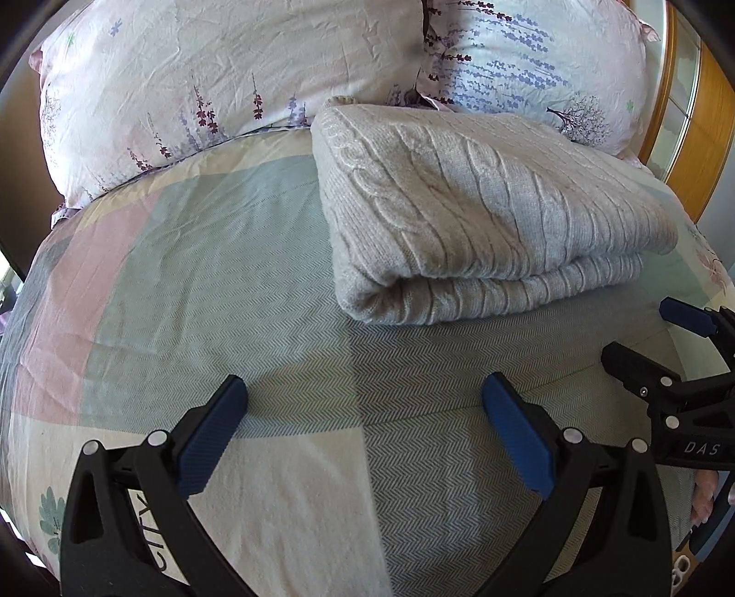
Can you tell how far the spot at pixel (597, 380) is from the camera? Use m. Answer in JSON. Answer: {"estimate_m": 0.102}
Checking: how far is the spot at pixel (489, 246) from my camera right now? Use m. Answer in JSON. Answer: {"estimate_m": 0.105}
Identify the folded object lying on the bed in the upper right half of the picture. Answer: It is a folded beige cable-knit item.
How far is the spot at pixel (346, 193) from me, looking through this camera? Use m. Answer in JSON. Answer: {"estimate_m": 0.105}
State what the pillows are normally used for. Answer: Pillows are normally used to support the head while resting or sleeping.
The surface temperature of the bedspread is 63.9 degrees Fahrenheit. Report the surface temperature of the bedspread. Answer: The surface temperature of the bedspread is 63.9 degrees Fahrenheit.
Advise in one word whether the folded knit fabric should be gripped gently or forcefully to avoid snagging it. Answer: Gently
Which is nearer to the camera, would you say: the patchwork bedspread at (193, 256) or the spot at pixel (311, 460)? Answer in JSON. Answer: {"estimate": "spot at pixel (311, 460)"}
